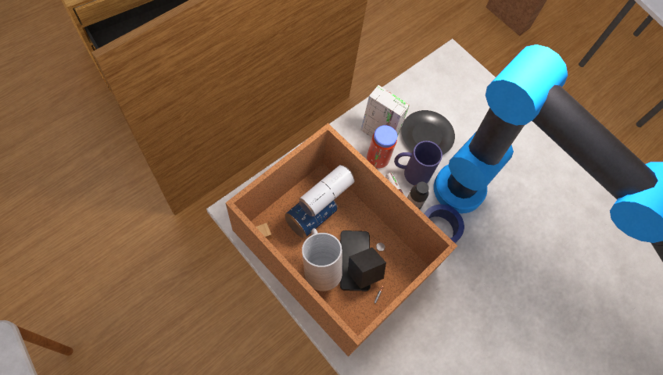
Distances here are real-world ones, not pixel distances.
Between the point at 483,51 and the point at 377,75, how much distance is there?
0.537m

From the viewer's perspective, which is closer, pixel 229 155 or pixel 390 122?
pixel 390 122

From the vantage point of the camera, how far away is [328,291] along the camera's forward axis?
124.1 centimetres

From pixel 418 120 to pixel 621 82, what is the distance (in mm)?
1578

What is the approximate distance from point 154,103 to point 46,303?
3.051 feet

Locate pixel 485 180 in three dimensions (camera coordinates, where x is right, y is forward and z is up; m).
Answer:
(0.336, 1.172, 0.015)

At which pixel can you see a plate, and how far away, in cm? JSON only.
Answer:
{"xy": [428, 130], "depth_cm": 144.6}

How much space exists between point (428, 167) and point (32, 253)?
4.982 feet

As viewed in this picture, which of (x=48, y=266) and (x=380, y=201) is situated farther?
(x=48, y=266)

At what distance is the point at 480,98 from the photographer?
1.508 m

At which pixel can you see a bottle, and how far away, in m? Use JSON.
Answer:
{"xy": [419, 194], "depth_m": 1.277}

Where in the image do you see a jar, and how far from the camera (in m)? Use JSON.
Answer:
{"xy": [381, 146], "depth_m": 1.287}

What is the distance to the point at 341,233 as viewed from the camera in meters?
1.294

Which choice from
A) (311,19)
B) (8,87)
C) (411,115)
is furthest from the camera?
(8,87)

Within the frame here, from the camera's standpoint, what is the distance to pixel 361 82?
2.395m

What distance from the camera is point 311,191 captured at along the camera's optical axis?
1.211 m

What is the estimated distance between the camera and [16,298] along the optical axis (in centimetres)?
189.0

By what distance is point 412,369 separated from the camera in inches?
46.73

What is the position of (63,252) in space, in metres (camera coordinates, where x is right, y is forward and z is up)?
(-0.984, 1.971, -0.240)

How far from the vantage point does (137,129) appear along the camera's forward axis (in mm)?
1499

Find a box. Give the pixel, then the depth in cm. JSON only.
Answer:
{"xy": [366, 267], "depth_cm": 118.5}
